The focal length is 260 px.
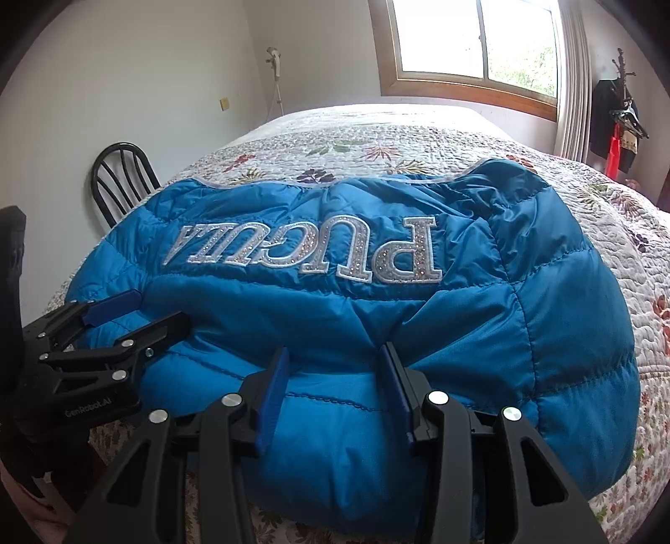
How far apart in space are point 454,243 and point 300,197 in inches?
5.48

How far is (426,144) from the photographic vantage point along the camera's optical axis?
428mm

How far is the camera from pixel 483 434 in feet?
0.197

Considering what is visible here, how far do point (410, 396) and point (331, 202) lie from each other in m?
0.152

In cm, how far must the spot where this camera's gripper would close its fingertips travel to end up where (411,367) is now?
3.9

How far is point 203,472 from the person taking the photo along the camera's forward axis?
43mm

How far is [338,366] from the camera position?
0.395ft

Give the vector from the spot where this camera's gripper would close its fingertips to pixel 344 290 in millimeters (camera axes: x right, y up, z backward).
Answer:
(4, 34, -5)

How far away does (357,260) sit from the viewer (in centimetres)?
14.3

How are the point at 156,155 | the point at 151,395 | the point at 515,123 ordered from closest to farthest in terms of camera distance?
the point at 151,395, the point at 156,155, the point at 515,123

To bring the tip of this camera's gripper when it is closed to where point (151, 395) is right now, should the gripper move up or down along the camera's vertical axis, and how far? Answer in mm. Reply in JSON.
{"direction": "down", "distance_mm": 20}

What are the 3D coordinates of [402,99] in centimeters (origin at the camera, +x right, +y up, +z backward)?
(50.6, 139.6, -151.7)

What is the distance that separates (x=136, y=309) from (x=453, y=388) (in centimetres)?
22.8

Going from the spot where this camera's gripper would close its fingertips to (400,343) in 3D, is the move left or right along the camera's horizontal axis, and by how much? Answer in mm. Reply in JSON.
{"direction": "right", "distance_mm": 30}

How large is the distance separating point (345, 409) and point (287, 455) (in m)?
0.030

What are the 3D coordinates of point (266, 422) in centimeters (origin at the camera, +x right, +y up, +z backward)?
(-2.2, -4.4, -7.3)

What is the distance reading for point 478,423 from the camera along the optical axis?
65mm

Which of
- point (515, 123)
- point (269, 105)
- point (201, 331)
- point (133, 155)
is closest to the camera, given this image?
point (201, 331)

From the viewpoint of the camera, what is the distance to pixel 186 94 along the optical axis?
1.008 meters

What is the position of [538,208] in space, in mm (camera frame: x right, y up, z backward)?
(138, 53, -129)

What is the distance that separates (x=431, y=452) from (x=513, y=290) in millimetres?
91

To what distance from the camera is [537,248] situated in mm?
112

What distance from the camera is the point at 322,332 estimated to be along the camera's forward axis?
124mm

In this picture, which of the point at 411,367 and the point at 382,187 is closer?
the point at 411,367

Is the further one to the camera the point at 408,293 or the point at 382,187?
the point at 382,187

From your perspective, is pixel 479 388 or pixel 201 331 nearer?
pixel 479 388

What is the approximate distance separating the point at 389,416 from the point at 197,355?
10.3 cm
